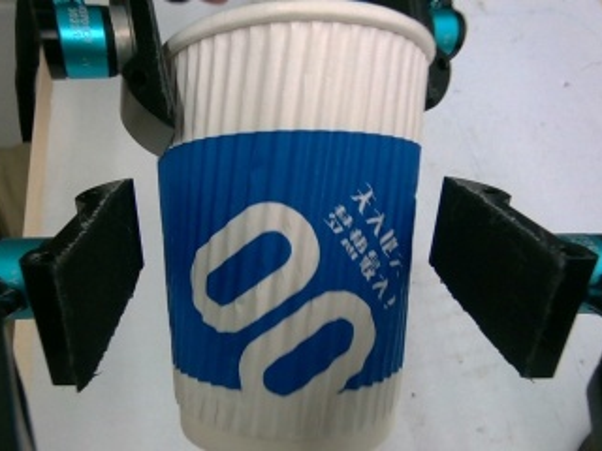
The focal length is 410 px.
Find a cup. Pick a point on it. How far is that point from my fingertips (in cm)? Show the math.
Where the fingertips would meet: pixel (286, 248), depth: about 11.2 cm
Cup: pixel (288, 164), depth: about 7.8 cm
Ahead = object depth - fingertip depth = 7.8 - 11.2 = -3.4 cm
Right of the fingertips: about -0.2 cm
Down from the fingertips: about -1.8 cm
Straight-line distance = sqrt(ahead^2 + right^2 + down^2) = sqrt((-3.4)^2 + (-0.2)^2 + (-1.8)^2) = 3.9 cm
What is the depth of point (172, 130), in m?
0.086
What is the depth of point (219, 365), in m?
0.090
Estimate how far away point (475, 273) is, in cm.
8.7
